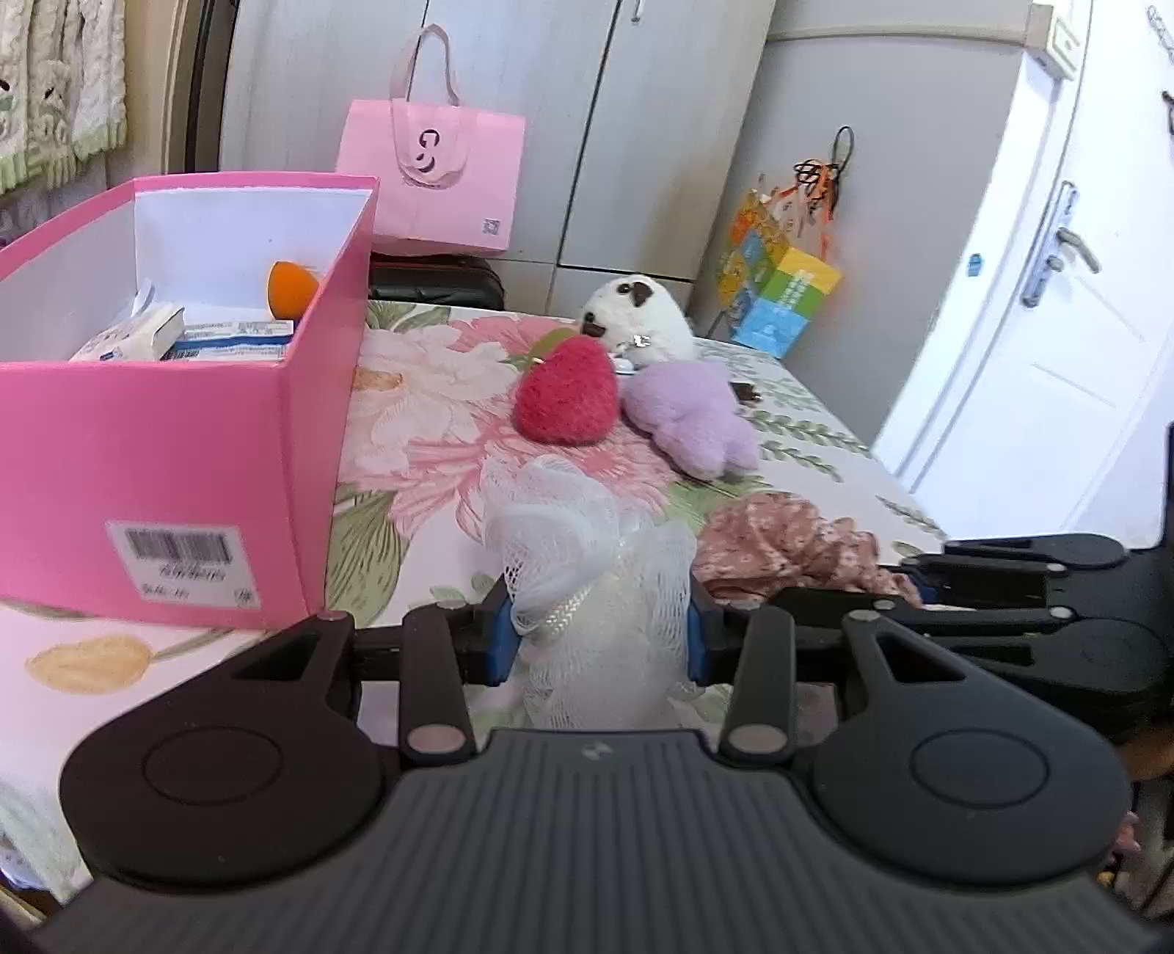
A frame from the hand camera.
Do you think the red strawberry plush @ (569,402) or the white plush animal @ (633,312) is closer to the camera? red strawberry plush
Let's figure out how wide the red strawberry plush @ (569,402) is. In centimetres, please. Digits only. 6
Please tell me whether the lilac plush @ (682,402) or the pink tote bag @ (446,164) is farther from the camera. pink tote bag
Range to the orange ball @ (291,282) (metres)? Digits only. 0.32
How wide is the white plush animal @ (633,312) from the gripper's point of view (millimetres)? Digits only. 79
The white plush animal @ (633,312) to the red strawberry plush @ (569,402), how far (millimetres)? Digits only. 99
